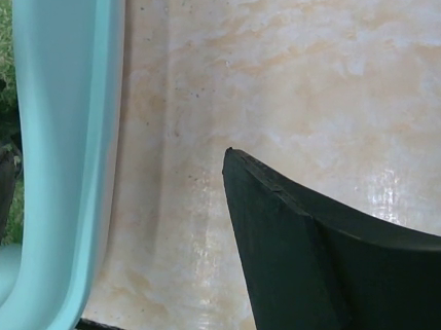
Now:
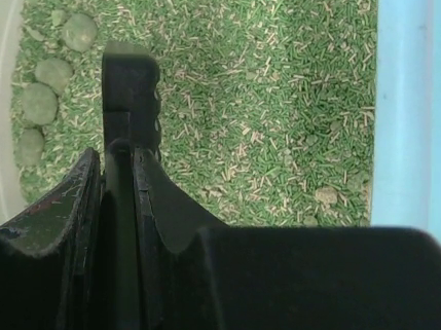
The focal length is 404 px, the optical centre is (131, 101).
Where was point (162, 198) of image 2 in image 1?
on the gripper
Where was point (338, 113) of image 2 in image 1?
hidden
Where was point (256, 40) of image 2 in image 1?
hidden
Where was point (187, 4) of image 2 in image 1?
hidden
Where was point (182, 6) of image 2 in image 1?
hidden
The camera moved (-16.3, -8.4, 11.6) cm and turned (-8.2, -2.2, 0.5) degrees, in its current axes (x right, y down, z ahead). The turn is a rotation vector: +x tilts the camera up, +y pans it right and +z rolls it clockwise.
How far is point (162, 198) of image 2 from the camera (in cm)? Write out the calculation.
Same point in image 1: it moves with the camera, so can't triangulate
Estimated depth ~ 9.5 cm
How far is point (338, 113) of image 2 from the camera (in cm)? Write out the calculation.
Same point in image 1: hidden, so can't triangulate
Estimated depth ~ 27.7 cm
